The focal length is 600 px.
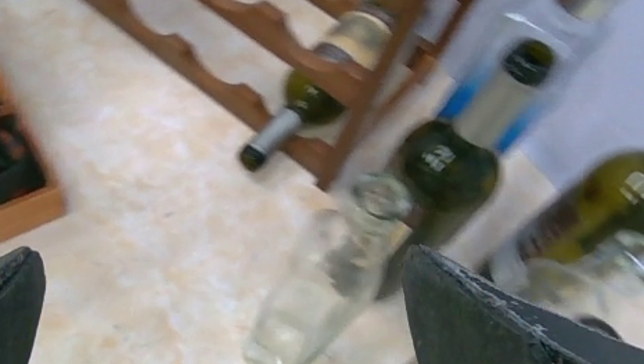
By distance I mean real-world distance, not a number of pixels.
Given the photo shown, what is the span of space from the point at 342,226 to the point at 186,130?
331 millimetres

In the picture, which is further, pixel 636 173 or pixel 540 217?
pixel 540 217

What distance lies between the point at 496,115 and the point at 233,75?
36.4cm

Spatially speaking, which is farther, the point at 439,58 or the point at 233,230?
the point at 439,58

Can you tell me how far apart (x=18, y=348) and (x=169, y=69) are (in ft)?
1.821

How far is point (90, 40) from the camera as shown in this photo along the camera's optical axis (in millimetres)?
637

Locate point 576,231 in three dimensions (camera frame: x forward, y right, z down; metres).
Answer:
(0.475, 0.187, 0.037)

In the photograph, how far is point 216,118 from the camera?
2.051 ft

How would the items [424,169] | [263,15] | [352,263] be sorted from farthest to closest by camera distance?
[263,15]
[424,169]
[352,263]

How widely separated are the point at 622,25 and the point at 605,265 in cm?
34.8

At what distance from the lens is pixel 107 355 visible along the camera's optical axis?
47.3 centimetres

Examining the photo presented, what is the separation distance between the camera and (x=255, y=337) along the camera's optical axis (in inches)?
19.99

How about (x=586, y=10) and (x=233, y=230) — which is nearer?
(x=586, y=10)

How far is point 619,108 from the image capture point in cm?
63.9

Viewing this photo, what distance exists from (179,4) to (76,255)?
340 millimetres

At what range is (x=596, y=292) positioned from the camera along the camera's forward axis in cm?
34.9

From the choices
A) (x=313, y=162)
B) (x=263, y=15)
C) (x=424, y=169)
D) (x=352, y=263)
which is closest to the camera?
(x=352, y=263)

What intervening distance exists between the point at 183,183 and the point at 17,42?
25.1 centimetres

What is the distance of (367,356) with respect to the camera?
0.535 meters

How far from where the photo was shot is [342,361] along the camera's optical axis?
52.7cm

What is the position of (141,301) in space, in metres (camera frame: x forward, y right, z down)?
(0.503, -0.156, 0.103)

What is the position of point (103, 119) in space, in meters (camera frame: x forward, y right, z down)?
(0.588, -0.224, -0.064)

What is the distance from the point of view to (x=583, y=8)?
14.58 inches
